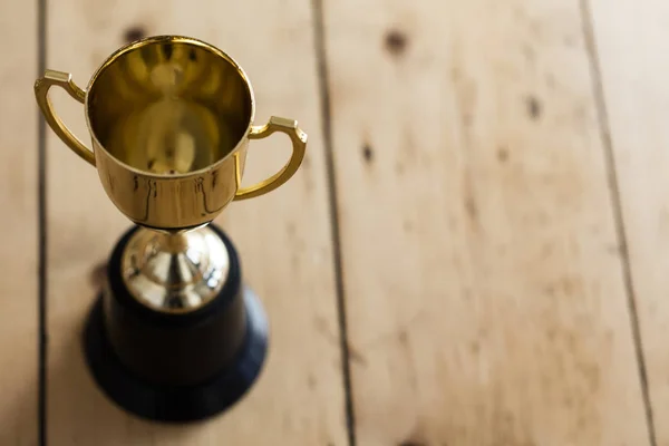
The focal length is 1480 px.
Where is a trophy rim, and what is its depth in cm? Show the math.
Position in the image: (153, 41)
Edge pixels: (86, 90), (253, 108)
Apparent size = √((253 - 86)² + (108 - 90)²) = 168 px
True size ≈ 5.2 cm
Distance = focal length × true size / apparent size = 1480 × 5.2 / 168 = 45.8 cm
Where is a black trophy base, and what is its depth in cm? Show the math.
Position in the image: (173, 394)
Edge pixels: (90, 367), (264, 358)
Apparent size = √((264 - 90)² + (367 - 358)²) = 174 px
True size ≈ 6.6 cm
Distance = focal length × true size / apparent size = 1480 × 6.6 / 174 = 56.1 cm
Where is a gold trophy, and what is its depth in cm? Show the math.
Position in the image: (172, 240)
Edge pixels: (165, 36), (182, 420)
Apparent size = √((182 - 165)² + (420 - 36)²) = 384 px
True size ≈ 13.0 cm
Distance = focal length × true size / apparent size = 1480 × 13.0 / 384 = 50.1 cm
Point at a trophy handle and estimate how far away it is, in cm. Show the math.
Position in the image: (51, 115)
Edge pixels: (47, 70), (94, 165)
Apparent size = √((94 - 47)² + (165 - 70)²) = 106 px
True size ≈ 3.2 cm
Distance = focal length × true size / apparent size = 1480 × 3.2 / 106 = 44.7 cm
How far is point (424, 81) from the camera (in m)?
0.63
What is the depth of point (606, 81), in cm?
64.2
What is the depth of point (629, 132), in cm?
63.3
